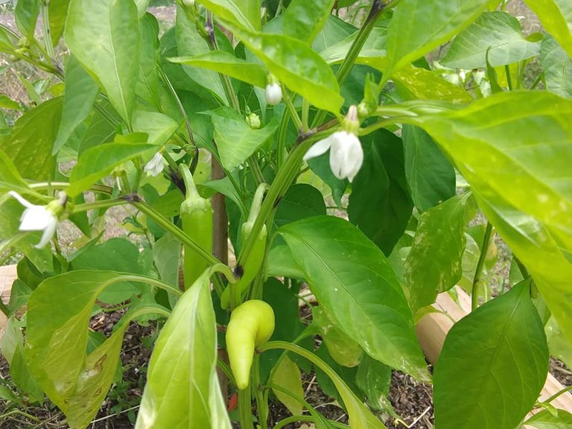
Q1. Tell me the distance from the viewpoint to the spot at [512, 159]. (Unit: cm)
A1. 27.7 cm

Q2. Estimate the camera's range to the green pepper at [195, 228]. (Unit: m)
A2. 0.388 m

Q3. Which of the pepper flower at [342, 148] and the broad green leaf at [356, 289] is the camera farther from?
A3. the broad green leaf

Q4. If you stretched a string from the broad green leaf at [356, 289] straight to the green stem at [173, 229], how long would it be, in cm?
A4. 8.9 cm

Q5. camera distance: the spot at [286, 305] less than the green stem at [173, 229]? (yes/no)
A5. no

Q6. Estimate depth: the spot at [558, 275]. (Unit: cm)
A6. 30.3 cm

